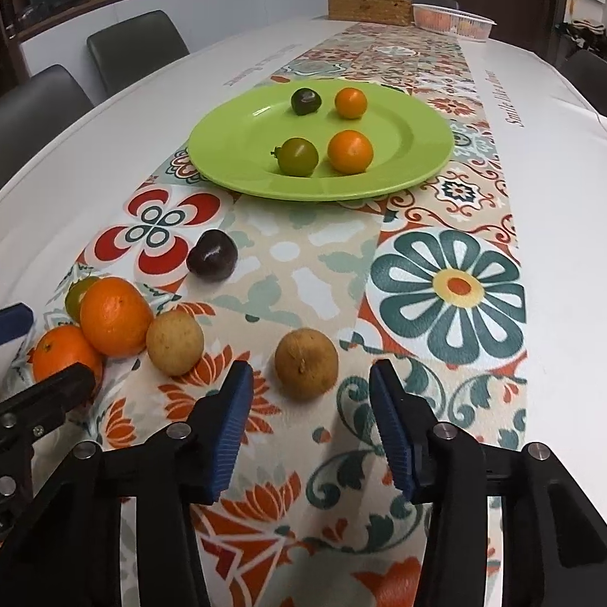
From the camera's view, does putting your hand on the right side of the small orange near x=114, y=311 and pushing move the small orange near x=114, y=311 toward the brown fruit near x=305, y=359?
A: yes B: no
B
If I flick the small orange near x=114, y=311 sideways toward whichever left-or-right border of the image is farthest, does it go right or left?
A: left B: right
B
